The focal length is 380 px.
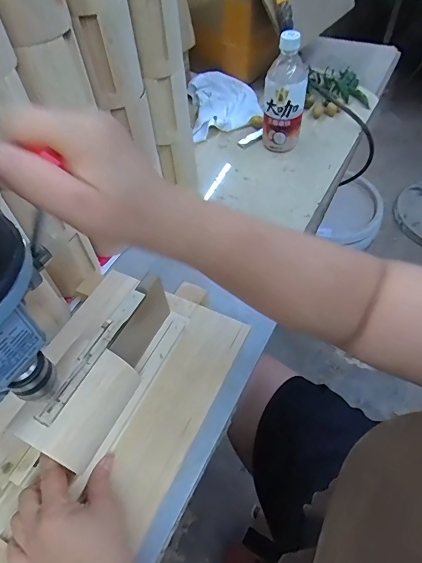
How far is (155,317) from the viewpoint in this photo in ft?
1.484

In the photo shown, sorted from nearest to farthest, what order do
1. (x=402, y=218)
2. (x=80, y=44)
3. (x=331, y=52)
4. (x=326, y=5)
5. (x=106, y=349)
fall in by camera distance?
(x=106, y=349), (x=80, y=44), (x=326, y=5), (x=331, y=52), (x=402, y=218)

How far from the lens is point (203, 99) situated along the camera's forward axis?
79.4cm

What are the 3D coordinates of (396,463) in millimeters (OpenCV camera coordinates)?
(110, 108, 224)

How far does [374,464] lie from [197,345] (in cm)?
23.9

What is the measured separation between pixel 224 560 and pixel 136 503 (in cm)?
73.2

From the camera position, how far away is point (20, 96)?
33.9cm

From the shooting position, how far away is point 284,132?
0.663m

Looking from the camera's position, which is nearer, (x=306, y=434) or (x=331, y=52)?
(x=306, y=434)

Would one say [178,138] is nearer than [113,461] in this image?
No

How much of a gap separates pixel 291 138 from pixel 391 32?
3.548ft

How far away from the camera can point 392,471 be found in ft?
0.730

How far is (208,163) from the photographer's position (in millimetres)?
699

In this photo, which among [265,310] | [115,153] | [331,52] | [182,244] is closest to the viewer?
[115,153]

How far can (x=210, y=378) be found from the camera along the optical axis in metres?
0.424

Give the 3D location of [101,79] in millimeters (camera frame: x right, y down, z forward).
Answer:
(-125, -230, 432)

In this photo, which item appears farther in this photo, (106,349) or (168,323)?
(168,323)

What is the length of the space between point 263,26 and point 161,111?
0.336 m

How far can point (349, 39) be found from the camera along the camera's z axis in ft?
2.976

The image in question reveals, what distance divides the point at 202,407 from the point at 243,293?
18.6cm

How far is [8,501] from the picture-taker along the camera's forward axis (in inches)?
13.96

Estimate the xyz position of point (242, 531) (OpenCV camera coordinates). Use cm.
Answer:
(7.9, 61.7, 93.5)

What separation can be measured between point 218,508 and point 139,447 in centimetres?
70.8
